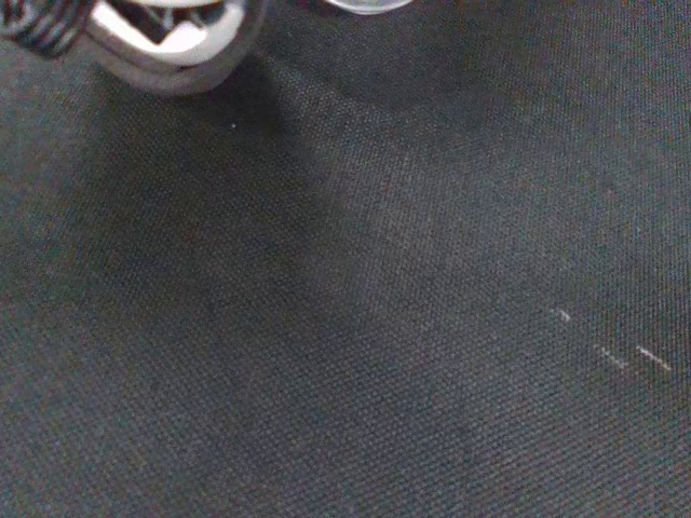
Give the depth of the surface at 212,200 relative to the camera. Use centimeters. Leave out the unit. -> 11.0
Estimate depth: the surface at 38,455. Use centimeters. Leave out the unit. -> 8.9
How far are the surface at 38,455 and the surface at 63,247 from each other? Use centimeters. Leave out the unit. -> 3.2
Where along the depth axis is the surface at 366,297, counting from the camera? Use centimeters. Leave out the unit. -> 10.4
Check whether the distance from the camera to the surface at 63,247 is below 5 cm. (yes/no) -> no
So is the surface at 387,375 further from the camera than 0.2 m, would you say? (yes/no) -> no
